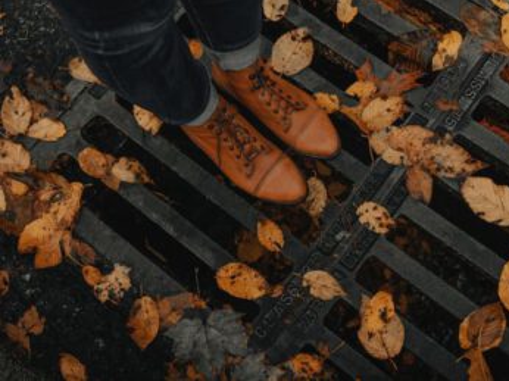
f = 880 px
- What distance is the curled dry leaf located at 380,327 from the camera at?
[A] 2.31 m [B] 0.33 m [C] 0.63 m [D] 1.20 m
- D
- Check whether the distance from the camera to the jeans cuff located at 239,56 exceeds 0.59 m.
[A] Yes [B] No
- A
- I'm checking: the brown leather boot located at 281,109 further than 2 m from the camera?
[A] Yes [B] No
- B
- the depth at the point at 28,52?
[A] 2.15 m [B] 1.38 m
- B
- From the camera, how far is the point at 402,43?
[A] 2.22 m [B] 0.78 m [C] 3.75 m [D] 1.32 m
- D
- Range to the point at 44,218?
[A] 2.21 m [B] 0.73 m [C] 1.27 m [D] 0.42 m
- C
